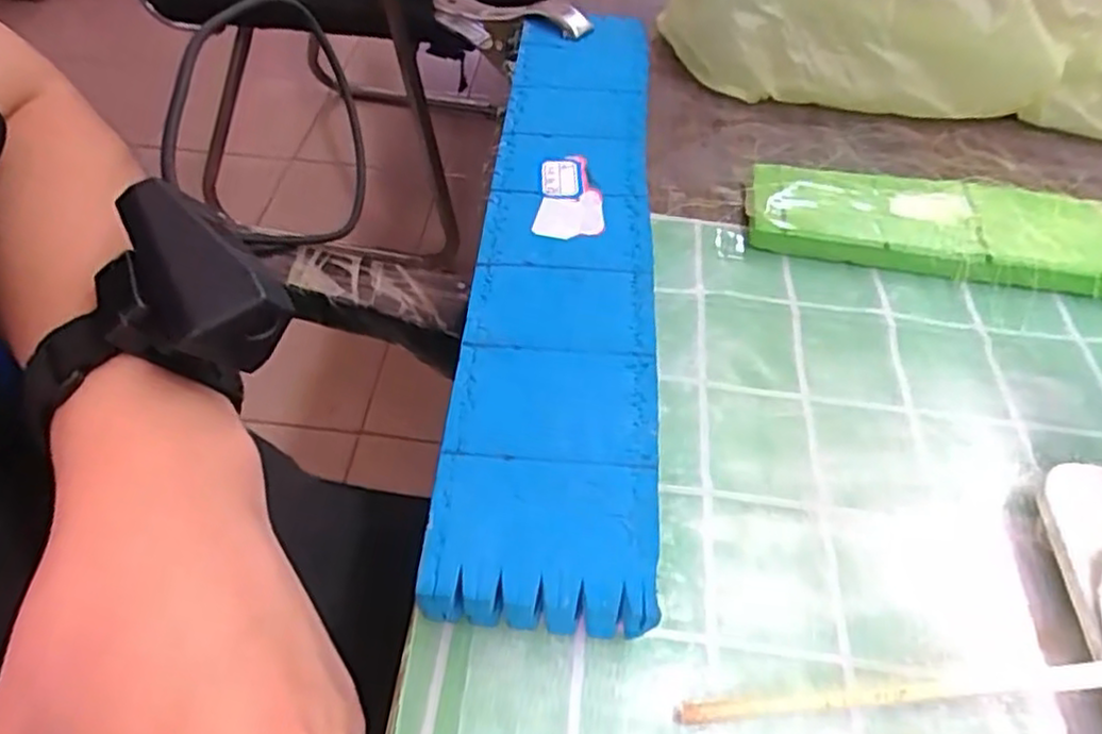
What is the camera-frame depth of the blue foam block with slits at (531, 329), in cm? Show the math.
Opposite edges: (538, 27), (535, 626)
Physical span across the line of sight ≈ 25.1 cm
Apparent span = √((538 − 535)² + (626 − 27)²) = 599 px
Focal length ≈ 750 px
Distance = focal length × physical span / apparent span = 750 × 25.1 / 599 = 31.4 cm
